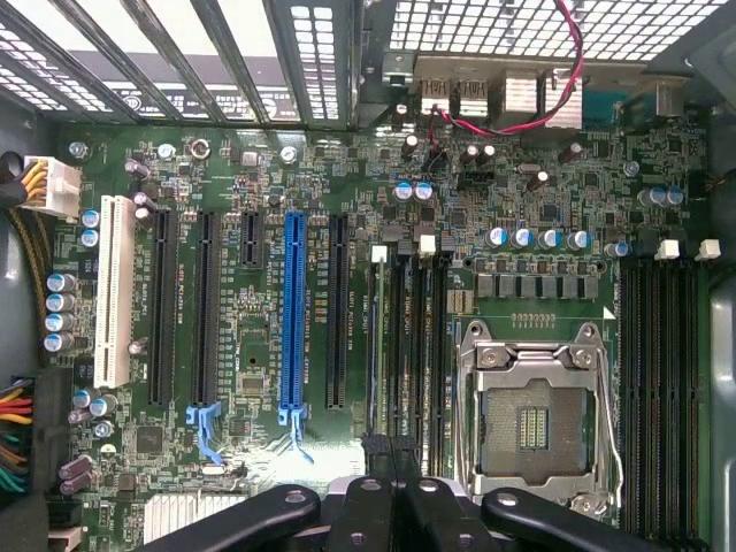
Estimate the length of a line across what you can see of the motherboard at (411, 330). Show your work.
Real size ≈ 30.8 cm
Edge pixels: (73, 338), (702, 325)
Size in the image = √((702 - 73)² + (338 - 325)²) = 629 px
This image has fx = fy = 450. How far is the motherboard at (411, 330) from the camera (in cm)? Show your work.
Distance = focal length · real size / size in the image = 450 · 30.8 / 629 = 22.0 cm
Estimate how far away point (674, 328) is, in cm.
22.2
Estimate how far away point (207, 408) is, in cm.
20.3
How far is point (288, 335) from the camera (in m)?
0.21
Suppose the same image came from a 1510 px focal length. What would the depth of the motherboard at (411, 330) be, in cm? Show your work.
Distance = focal length · real size / size in the image = 1510 · 30.8 / 629 = 73.9 cm
